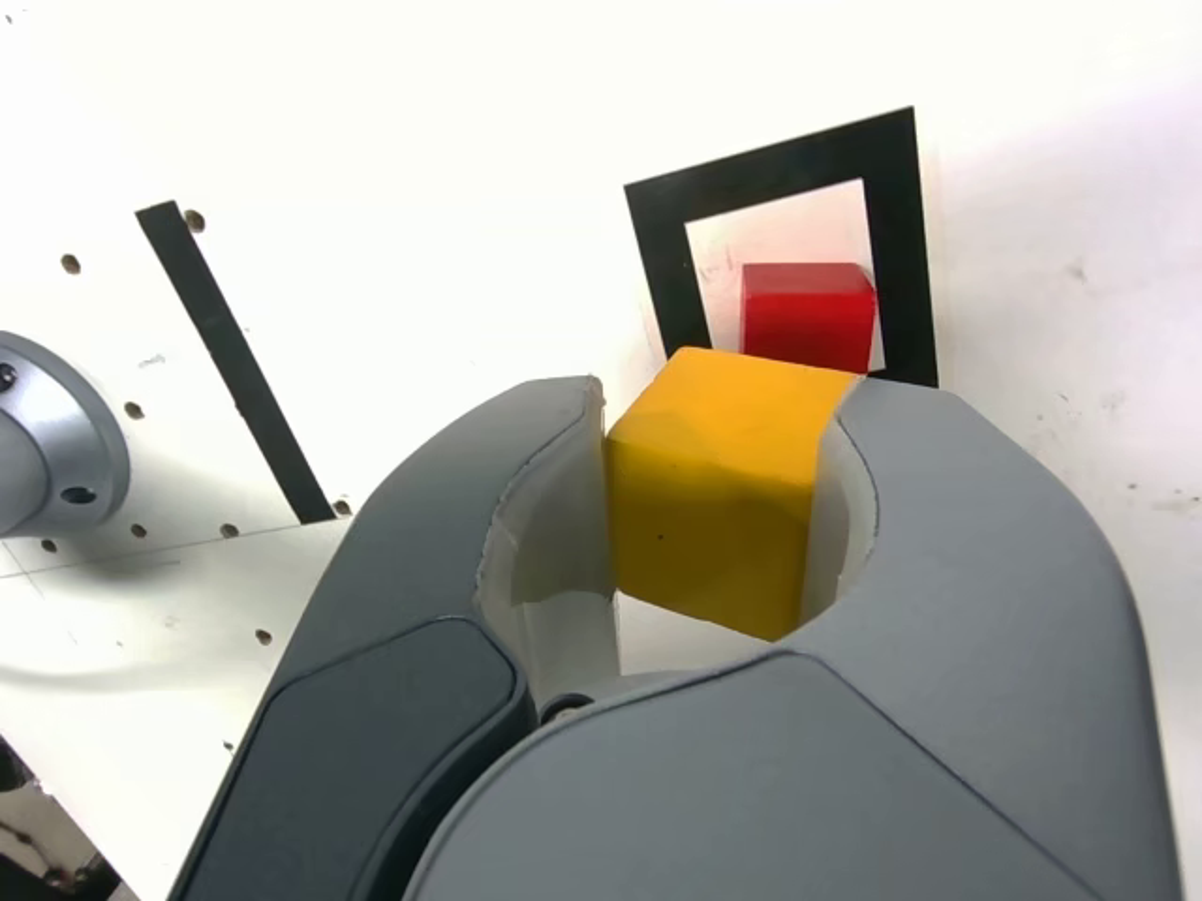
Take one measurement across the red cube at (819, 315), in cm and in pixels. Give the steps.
Real span ~ 4.0 cm
Opposite edges: (742, 313), (874, 318)
Span in pixels = sqrt((874 - 742)**2 + (318 - 313)**2) = 132 px
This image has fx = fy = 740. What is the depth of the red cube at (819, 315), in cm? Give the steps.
Depth = focal length * real span / span in pixels = 740 * 4.0 / 132 = 22.4 cm
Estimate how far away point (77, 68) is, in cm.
26.6
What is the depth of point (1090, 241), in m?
0.246
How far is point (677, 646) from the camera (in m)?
0.351
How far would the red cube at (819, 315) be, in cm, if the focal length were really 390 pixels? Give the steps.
Depth = focal length * real span / span in pixels = 390 * 4.0 / 132 = 11.8 cm
